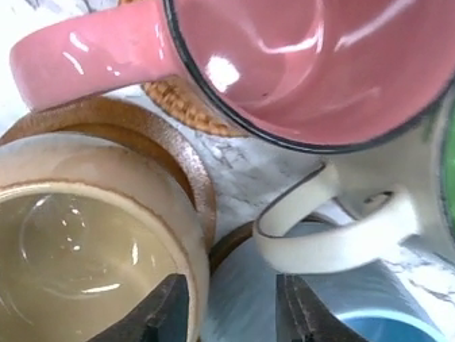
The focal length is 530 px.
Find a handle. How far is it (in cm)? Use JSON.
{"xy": [111, 49], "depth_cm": 13.1}
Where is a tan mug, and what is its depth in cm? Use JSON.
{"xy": [62, 227], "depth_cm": 23.3}
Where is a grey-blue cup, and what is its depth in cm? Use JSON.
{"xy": [366, 296], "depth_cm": 19.5}
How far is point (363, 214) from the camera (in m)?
0.187
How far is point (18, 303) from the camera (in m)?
0.216
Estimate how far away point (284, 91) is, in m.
0.249
